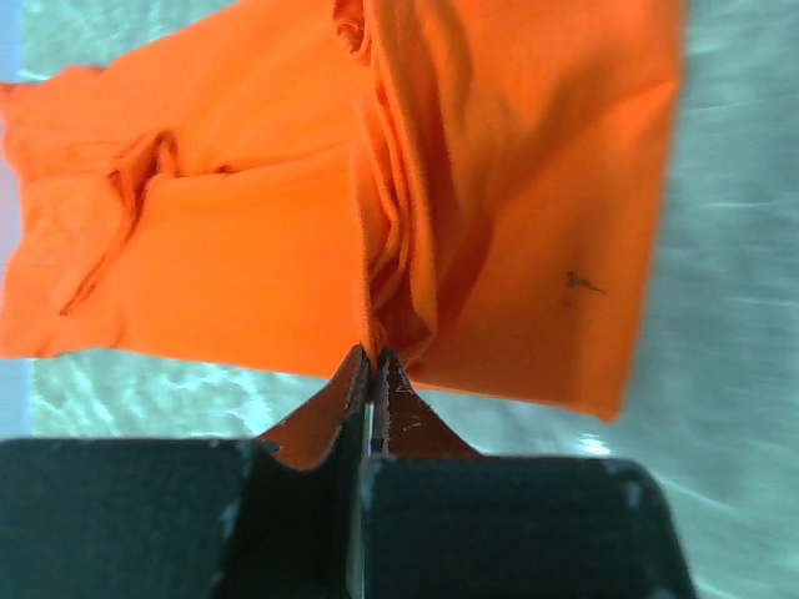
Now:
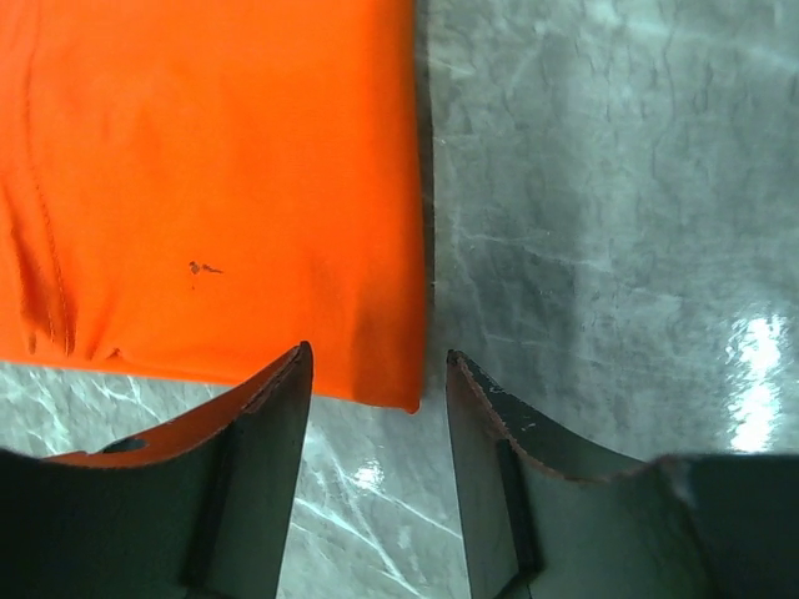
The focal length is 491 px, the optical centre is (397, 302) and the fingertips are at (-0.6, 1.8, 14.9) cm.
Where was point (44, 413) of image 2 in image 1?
[241, 394]
